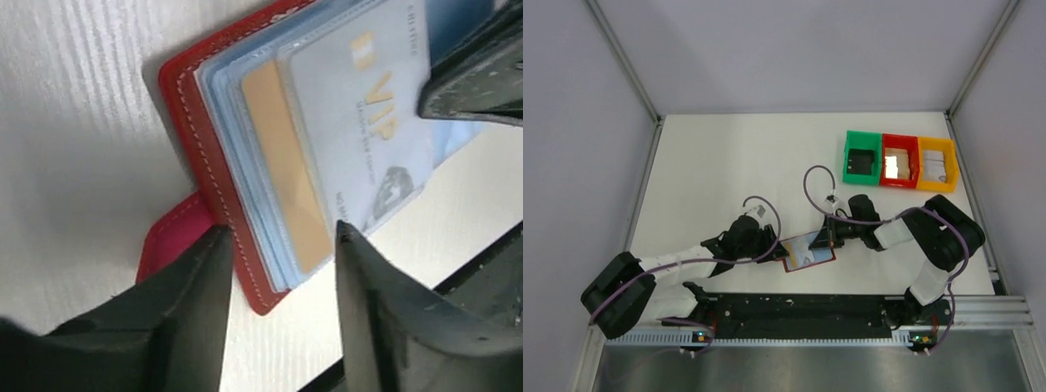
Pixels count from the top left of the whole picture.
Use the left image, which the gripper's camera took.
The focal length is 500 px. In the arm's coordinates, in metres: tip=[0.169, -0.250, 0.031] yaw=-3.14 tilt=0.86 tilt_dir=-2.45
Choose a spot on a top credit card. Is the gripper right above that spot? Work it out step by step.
Top credit card: at (355, 122)
Where the gripper would land: (251, 219)
Error right in the picture ≈ 0.040 m
Error up in the picture ≈ 0.026 m
Picture right, in the arm's axes = (cos(yaw), sin(yaw)) = (cos(-3.14), sin(-3.14)) = (-1.000, -0.002)
Picture up, in the arm's axes = (-sin(yaw), cos(yaw)) = (0.002, -1.000)
Move = error right × picture right + error up × picture up = 0.040 × (-1.000, -0.002) + 0.026 × (0.002, -1.000) = (-0.040, -0.026) m
Target = tip + move = (0.169, -0.250) + (-0.040, -0.026) = (0.129, -0.276) m
Length of the move = √((-0.040)² + (-0.026)²) = 0.048 m
Lined up (within 0.02 m)? 0.048 ≥ 0.02, so no
